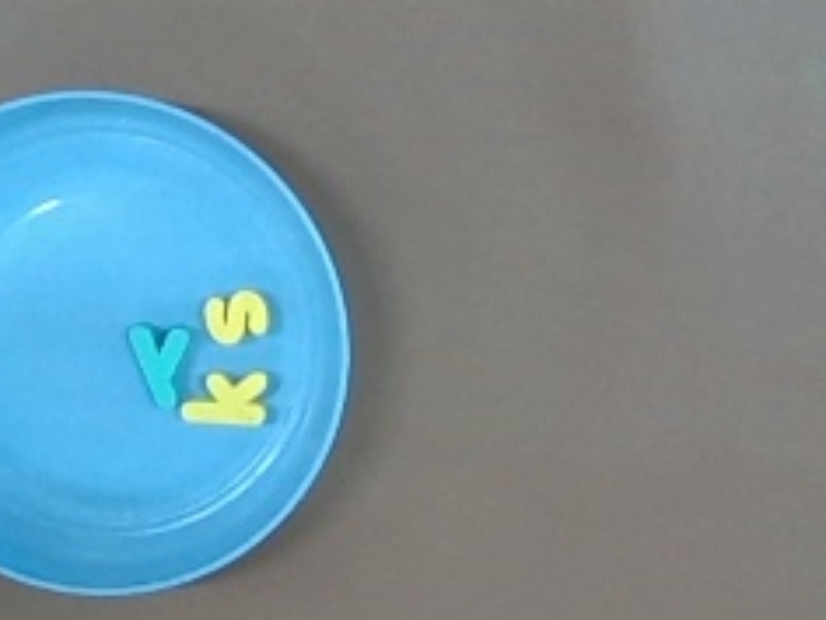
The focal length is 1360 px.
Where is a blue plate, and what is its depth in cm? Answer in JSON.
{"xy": [61, 267], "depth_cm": 54.2}
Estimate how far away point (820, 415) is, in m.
0.55
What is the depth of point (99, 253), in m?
0.54
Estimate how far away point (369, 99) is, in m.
0.53
